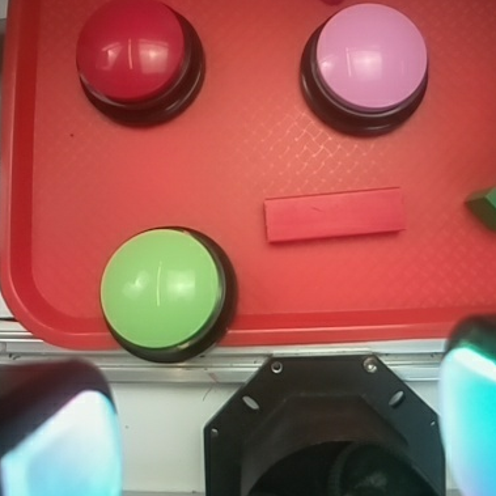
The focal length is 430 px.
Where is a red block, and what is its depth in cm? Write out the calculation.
Pixel: (333, 215)
Edges: (265, 222), (403, 209)
Span in the image = √((403 − 265)² + (222 − 209)²) = 139 px
Actual span ≈ 9.2 cm
Depth = focal length × actual span ÷ span in the image = 430 × 9.2 ÷ 139 = 28.5 cm
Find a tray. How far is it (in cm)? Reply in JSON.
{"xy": [30, 147], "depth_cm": 29.6}
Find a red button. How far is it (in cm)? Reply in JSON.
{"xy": [138, 55], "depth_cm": 26.9}
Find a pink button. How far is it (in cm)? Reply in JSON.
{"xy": [368, 62], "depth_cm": 26.8}
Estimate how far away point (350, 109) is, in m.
0.274
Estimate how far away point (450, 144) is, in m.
0.299
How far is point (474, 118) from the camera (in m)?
0.300
